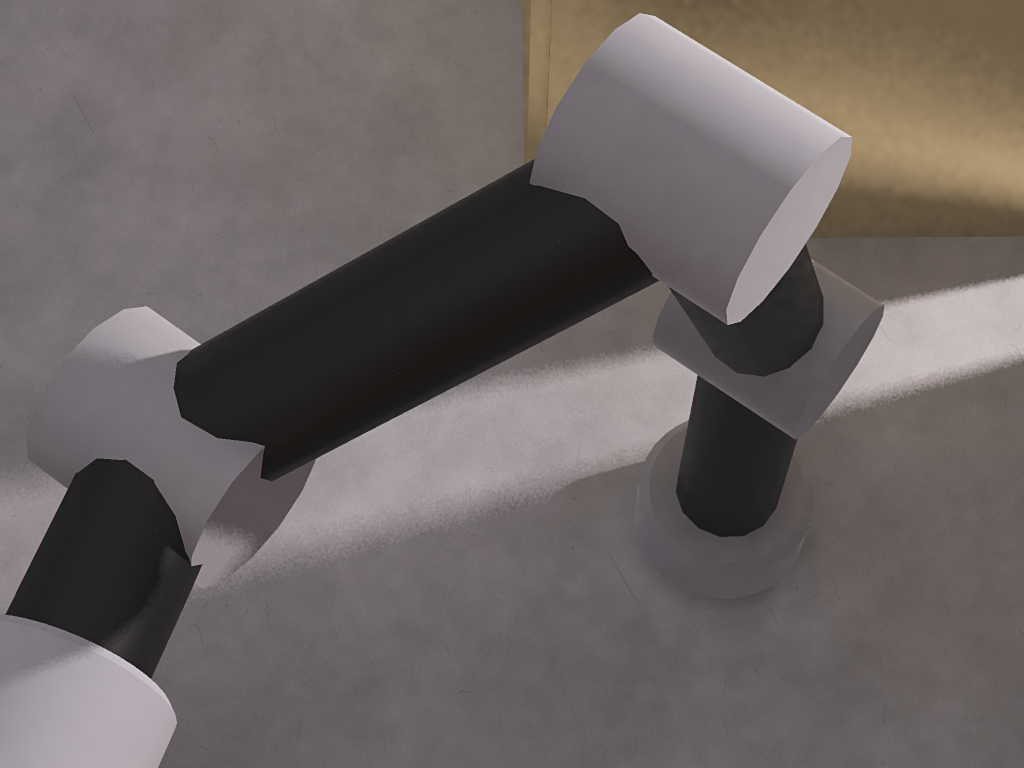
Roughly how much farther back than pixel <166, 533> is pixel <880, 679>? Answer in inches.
Estimated 12.2 in.
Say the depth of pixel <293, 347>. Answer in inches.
Roughly 21.8 in from the viewpoint.
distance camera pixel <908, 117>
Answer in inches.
Looks like 34.3 in.
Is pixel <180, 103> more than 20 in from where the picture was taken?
Yes.
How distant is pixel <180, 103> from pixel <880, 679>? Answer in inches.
Just about 16.1 in.
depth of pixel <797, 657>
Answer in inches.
Depth: 34.4 in.
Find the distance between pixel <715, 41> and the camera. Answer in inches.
About 32.4 in.
